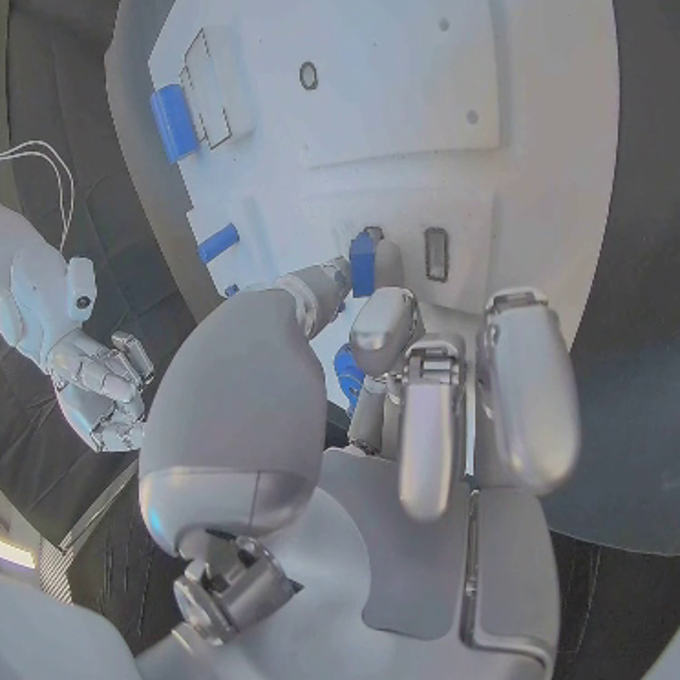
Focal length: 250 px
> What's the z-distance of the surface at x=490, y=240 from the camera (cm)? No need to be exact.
10 centimetres
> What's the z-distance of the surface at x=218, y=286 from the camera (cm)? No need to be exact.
31 centimetres
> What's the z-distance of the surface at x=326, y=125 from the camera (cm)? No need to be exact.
11 centimetres
